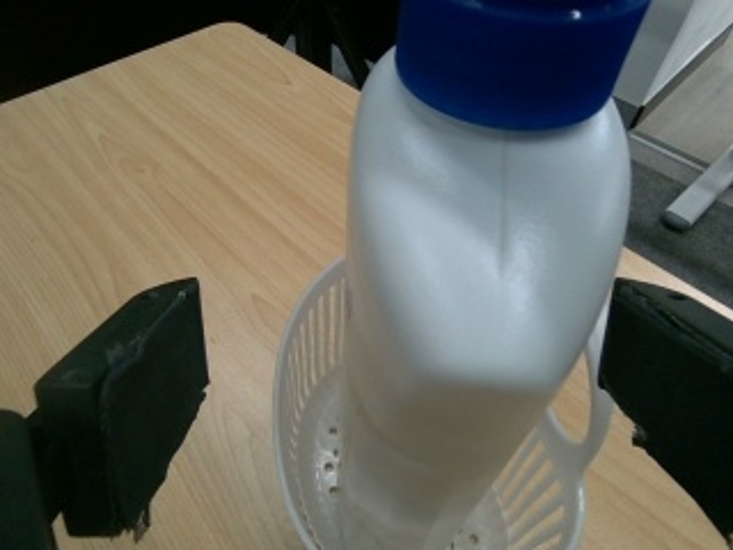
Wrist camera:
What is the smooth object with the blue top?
It is a white plastic bottle with a blue cap.

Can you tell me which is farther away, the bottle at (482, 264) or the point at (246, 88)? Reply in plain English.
the point at (246, 88)

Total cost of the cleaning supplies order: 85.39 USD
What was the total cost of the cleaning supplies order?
85.39 USD

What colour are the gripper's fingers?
Black

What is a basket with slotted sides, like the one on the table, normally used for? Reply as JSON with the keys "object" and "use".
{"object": "basket", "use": "holding or storing items"}

